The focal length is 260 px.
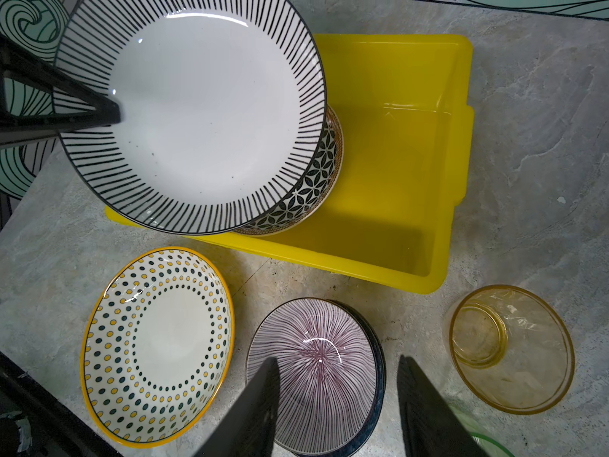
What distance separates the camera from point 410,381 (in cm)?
7.6

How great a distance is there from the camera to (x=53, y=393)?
0.40m

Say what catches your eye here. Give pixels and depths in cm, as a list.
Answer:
- amber cup (510, 348): 23.4 cm

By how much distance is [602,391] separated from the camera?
209 millimetres

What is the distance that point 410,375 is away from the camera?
0.08 metres

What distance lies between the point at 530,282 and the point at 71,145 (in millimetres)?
433

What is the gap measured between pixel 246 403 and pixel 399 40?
317 mm

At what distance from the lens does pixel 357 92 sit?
13.23 inches

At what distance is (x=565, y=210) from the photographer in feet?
0.83

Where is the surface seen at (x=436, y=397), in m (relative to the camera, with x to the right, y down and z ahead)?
(0.038, 0.045, 0.070)

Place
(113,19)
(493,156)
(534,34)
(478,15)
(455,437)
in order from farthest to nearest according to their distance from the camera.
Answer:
(478,15), (534,34), (493,156), (113,19), (455,437)

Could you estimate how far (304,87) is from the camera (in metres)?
0.22

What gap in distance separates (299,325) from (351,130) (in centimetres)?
24.8

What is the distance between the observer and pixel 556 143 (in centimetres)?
27.1

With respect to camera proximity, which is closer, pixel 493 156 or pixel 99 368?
pixel 493 156

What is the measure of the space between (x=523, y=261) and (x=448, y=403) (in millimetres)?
163

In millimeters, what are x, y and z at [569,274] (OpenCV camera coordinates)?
(280, 46, 238)
